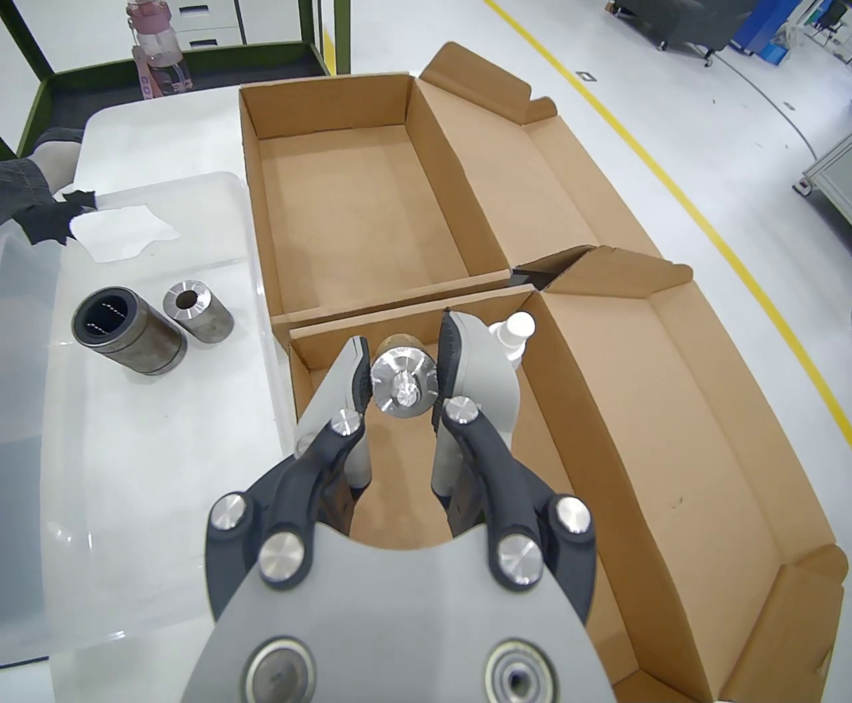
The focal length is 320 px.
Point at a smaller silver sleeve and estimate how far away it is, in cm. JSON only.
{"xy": [197, 311], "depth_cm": 25.7}
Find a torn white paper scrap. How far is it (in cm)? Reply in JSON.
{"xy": [120, 234], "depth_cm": 26.2}
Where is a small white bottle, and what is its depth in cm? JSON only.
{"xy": [515, 329], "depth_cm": 17.5}
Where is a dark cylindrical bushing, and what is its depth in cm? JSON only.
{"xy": [128, 329], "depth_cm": 22.4}
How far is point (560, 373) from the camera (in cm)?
27.2
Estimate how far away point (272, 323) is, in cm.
23.7
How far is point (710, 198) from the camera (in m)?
1.545
